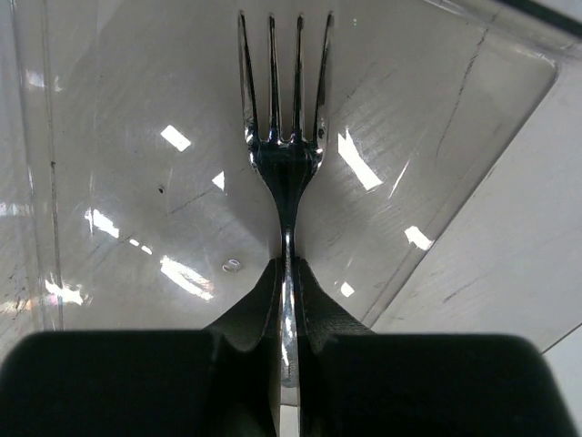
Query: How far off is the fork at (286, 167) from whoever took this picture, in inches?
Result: Around 4.5 inches.
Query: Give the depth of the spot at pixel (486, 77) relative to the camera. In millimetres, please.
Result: Around 107 millimetres.
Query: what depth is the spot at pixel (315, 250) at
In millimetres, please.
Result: Around 147 millimetres.
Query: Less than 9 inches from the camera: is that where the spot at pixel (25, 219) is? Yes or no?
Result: Yes.
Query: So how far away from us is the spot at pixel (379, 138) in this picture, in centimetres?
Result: Around 11.8 centimetres.
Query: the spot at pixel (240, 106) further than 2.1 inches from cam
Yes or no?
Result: Yes.
